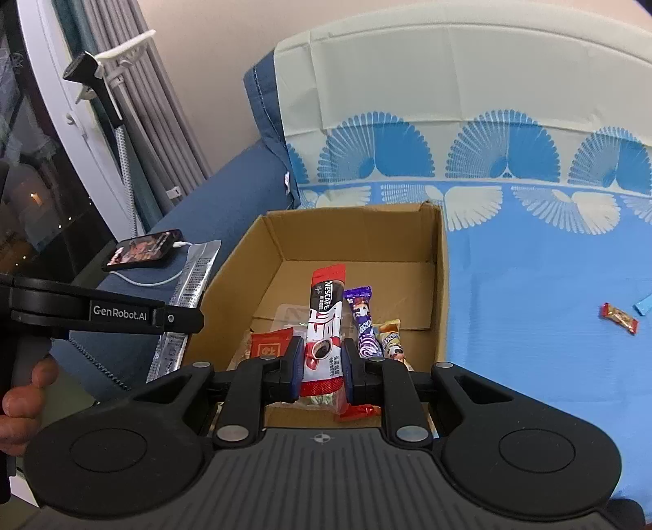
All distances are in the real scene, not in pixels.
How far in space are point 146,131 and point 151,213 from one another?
0.903 feet

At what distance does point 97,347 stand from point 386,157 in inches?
25.51

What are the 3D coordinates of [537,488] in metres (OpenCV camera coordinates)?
(0.037, 0.038, 0.033)

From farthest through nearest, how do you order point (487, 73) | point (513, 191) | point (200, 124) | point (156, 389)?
point (200, 124) > point (513, 191) > point (487, 73) > point (156, 389)

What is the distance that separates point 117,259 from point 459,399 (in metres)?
0.525

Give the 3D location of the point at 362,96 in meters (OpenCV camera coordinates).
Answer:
(0.084, -0.378, 0.572)

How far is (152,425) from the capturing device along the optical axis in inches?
2.11

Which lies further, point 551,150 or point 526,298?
point 551,150

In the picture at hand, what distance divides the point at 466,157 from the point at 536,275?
0.308m

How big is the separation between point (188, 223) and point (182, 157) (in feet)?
1.988

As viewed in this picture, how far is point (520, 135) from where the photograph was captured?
0.495 metres

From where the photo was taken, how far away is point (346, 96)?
1.919 ft

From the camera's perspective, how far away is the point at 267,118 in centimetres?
65.6

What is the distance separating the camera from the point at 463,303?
40.8cm

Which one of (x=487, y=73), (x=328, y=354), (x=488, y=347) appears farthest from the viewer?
(x=487, y=73)

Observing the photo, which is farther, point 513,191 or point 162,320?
point 513,191

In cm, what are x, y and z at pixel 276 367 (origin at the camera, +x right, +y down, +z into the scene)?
(-1.6, 3.2, 10.0)

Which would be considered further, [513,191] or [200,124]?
[200,124]

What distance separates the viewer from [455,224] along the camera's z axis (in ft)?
1.758

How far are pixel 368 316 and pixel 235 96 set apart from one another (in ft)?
2.800

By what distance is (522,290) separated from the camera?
0.385 metres

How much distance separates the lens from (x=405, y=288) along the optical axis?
42.6 cm

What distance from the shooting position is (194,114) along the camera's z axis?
0.930 metres
